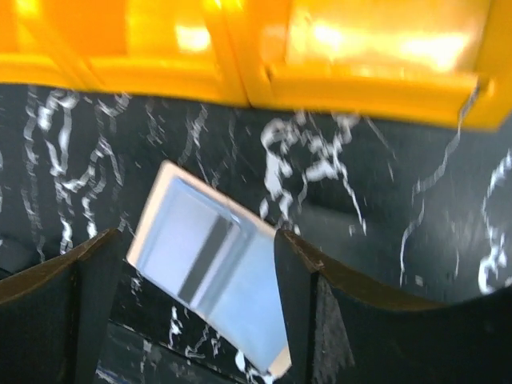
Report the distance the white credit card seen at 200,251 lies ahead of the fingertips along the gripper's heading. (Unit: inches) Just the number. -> 2.2
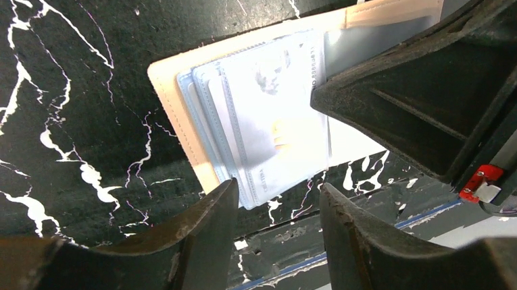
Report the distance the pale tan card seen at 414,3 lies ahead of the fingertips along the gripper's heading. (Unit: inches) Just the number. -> 3.4
